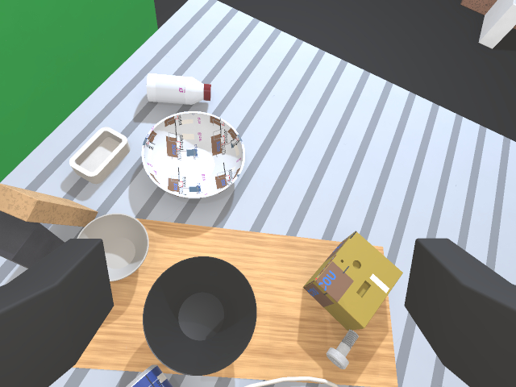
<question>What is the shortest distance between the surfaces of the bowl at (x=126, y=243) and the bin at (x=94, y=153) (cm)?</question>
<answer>7.7</answer>
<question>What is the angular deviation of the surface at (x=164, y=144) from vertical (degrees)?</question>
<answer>55</answer>
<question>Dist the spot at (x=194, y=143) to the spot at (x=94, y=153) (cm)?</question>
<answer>16.3</answer>
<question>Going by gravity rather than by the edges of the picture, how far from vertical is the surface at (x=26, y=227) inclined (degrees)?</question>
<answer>90</answer>
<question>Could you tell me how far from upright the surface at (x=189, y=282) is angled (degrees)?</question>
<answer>36</answer>
